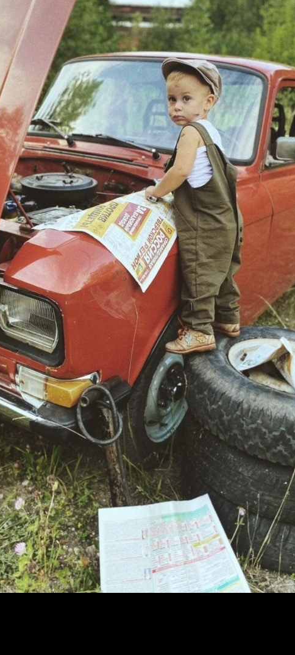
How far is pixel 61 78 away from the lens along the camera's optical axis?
3.65 m

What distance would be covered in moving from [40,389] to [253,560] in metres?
1.04

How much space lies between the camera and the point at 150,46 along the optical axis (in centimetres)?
1701

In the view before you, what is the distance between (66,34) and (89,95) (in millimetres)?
6835

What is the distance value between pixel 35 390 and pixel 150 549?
685 mm

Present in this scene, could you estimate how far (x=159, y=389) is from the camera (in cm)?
259

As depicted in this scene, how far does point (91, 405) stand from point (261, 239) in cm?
149

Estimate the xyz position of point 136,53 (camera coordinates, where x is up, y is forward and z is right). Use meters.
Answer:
(1.73, 3.53, -0.06)

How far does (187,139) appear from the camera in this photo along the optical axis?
2265 mm

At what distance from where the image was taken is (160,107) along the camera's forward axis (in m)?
3.21

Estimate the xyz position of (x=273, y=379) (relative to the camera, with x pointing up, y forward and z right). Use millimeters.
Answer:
(-211, 2507, 520)

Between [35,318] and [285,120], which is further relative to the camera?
[285,120]

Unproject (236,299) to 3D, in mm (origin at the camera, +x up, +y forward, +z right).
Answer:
(126, 2646, 394)

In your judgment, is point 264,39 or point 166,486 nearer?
point 166,486

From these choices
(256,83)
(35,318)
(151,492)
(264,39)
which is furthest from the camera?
(264,39)

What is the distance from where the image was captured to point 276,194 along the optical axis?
3226mm

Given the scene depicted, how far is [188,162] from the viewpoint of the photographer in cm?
224

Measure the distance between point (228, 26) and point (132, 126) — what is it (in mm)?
21812

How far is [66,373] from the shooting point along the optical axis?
78.8 inches

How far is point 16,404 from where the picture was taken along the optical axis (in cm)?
207

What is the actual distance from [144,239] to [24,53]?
793 mm

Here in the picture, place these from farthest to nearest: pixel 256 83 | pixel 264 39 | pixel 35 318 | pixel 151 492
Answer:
1. pixel 264 39
2. pixel 256 83
3. pixel 151 492
4. pixel 35 318

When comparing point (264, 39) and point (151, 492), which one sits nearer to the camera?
point (151, 492)
